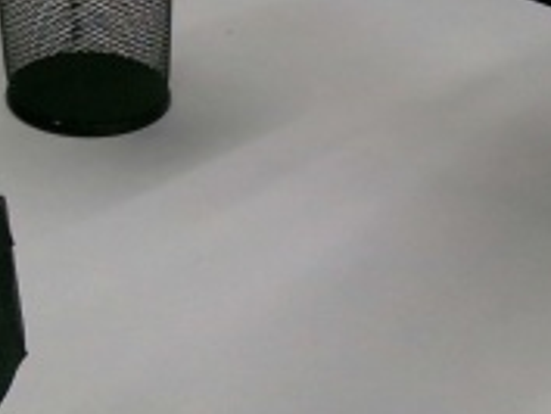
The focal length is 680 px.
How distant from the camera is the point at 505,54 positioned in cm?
49.1

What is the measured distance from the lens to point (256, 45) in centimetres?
44.6

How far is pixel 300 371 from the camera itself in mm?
233

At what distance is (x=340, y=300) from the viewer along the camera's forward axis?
0.26 m

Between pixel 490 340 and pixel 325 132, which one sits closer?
pixel 490 340

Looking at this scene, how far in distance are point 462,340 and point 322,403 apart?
6.5 cm

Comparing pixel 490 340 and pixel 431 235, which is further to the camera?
pixel 431 235

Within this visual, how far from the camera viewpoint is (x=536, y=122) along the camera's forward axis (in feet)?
1.34

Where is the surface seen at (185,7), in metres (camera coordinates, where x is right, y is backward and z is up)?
(-0.063, -0.481, 0.140)

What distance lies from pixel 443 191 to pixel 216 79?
15.0 cm

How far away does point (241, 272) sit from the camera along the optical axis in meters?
0.27

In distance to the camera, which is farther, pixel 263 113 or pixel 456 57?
pixel 456 57

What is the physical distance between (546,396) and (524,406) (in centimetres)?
1.1

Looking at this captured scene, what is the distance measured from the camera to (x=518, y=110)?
41.8 centimetres

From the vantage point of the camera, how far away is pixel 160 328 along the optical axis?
0.24 m

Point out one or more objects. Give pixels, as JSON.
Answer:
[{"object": "mesh cup", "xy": [79, 1]}]

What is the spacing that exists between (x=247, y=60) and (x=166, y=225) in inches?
6.72

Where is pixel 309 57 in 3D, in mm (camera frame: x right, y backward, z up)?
(23, -442, 97)
